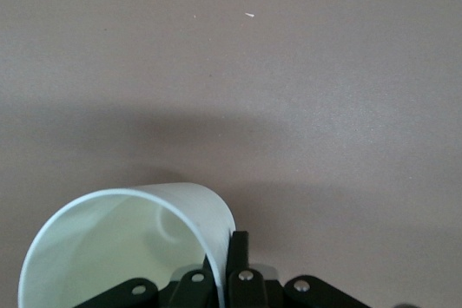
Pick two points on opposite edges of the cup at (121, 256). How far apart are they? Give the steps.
Physical size ≈ 7.6 cm
Endpoints: (25, 258), (226, 254)
Apparent size = √((226 - 25)² + (258 - 254)²) = 201 px
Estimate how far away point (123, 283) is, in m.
0.111
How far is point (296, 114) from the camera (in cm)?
23.7
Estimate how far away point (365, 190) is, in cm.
23.7
